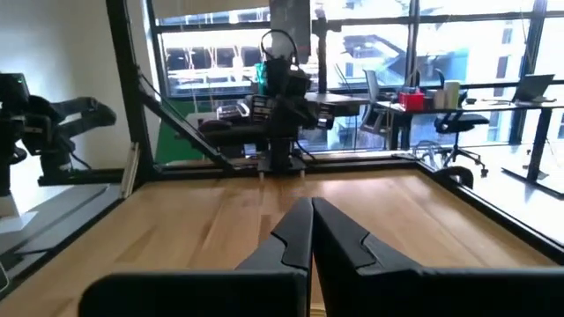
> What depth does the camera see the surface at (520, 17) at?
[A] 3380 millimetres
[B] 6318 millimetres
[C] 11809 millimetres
A
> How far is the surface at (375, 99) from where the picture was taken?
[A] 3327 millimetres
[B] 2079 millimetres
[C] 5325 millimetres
A
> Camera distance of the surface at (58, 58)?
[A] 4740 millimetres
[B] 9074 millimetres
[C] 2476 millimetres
C
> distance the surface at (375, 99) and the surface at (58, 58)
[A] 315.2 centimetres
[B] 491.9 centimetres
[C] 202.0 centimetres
A
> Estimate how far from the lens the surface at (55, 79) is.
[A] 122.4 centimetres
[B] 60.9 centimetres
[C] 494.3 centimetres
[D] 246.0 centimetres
D
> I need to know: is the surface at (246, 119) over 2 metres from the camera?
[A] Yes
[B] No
B
